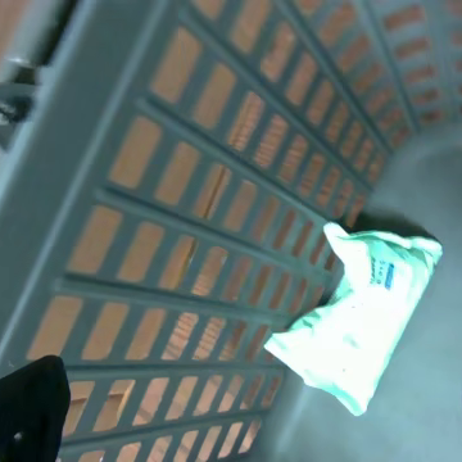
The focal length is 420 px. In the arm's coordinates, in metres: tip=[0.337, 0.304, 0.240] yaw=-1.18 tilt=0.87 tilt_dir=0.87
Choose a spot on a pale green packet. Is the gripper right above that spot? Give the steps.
Pale green packet: pixel (335, 345)
Going straight down, the gripper lands at: (417, 365)
Error right in the image ≈ -0.044 m
Error up in the image ≈ 0.013 m
Image right, in the arm's axes = (cos(yaw), sin(yaw)) = (cos(-1.18), sin(-1.18)) = (0.381, -0.925)
Image up, in the arm's axes = (-sin(yaw), cos(yaw)) = (0.925, 0.381)
Move = error right * image right + error up * image up = -0.044 * (0.381, -0.925) + 0.013 * (0.925, 0.381) = (-0.005, 0.046) m
New position = tip + move = (0.337, 0.304) + (-0.005, 0.046) = (0.332, 0.350) m
Distance to move = sqrt((-0.005)^2 + 0.046^2) = 0.046 m
Lined up (within 0.02 m)? 0.046 >= 0.02, so no
